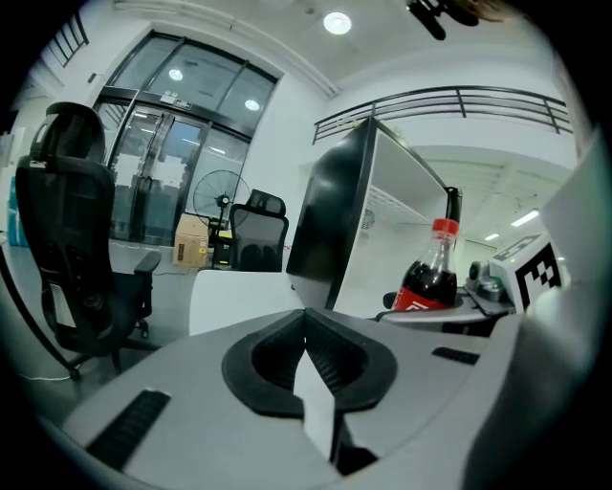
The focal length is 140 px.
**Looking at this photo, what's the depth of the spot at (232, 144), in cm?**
244.4 centimetres

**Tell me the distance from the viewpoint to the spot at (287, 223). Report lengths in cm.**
126.1 centimetres

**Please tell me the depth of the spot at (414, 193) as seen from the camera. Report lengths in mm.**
436 millimetres

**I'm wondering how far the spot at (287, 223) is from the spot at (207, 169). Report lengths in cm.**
233.4 centimetres

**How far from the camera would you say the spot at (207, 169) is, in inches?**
90.3 inches

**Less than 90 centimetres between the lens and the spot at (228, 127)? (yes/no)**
no

